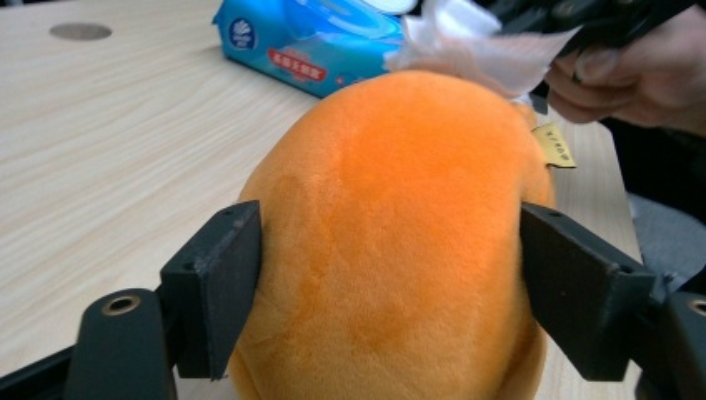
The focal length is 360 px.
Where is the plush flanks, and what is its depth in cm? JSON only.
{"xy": [392, 242], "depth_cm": 7.7}
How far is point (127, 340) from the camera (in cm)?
5.3
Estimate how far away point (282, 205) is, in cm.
8.6
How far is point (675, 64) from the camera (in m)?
0.180
